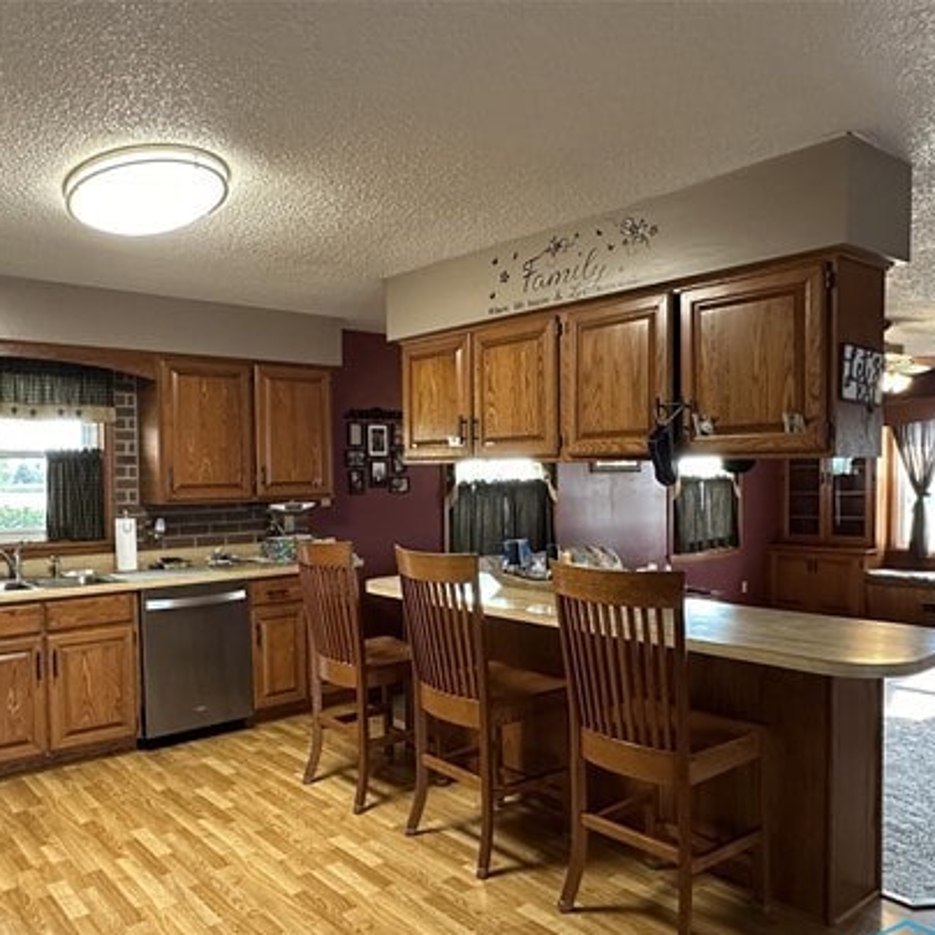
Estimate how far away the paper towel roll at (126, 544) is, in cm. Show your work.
Edge pixels: (125, 515), (127, 572)
Physical size ≈ 31.9 cm
Size in the image = √((127 − 125)² + (572 − 515)²) = 57 px
Focal length ≈ 830 px
Distance from the camera = focal length × physical size ÷ size in the image = 830 × 31.9 ÷ 57 = 464.5 cm
